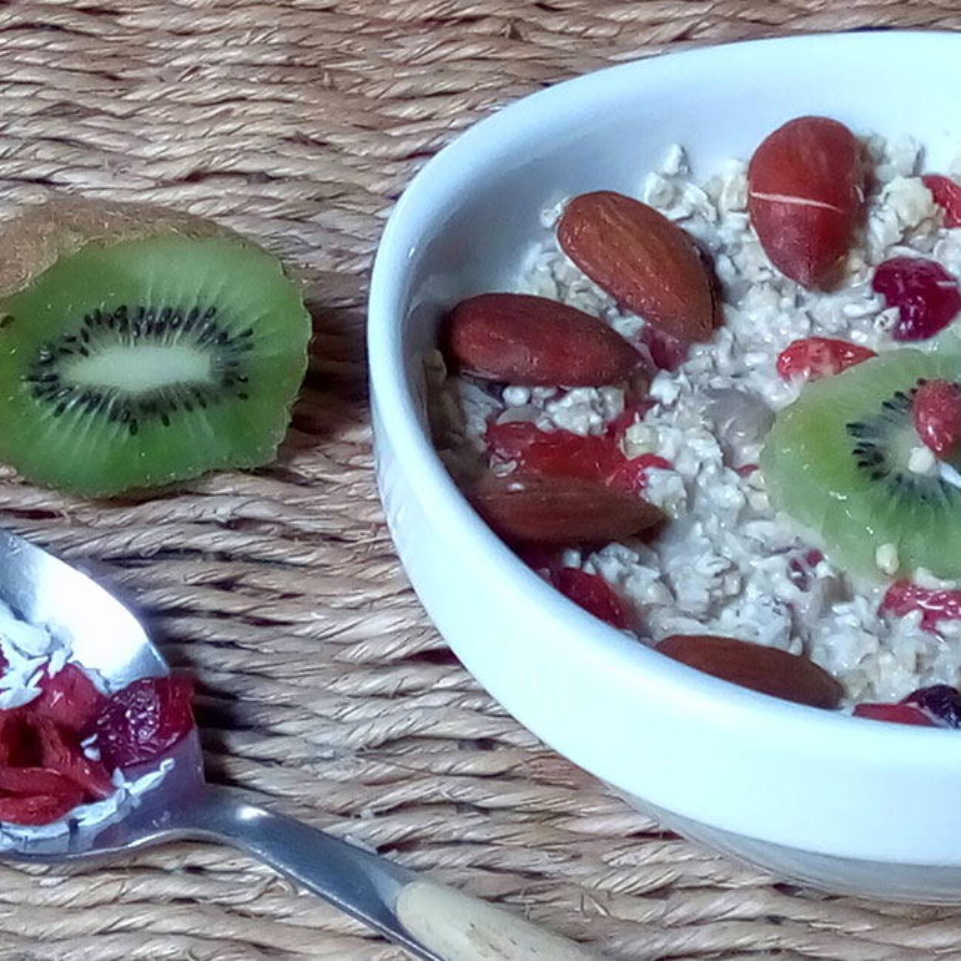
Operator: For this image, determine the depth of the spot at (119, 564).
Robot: 31.5 centimeters
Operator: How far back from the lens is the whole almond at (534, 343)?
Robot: 30.2 centimeters
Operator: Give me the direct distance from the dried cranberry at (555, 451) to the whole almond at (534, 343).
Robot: 1.3 centimeters
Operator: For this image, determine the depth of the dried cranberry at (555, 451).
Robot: 29.9 centimeters
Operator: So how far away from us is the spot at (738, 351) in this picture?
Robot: 31.2 centimeters
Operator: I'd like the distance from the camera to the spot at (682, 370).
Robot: 31.1 centimeters
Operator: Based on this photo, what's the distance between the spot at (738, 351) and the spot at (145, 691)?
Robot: 8.1 centimeters
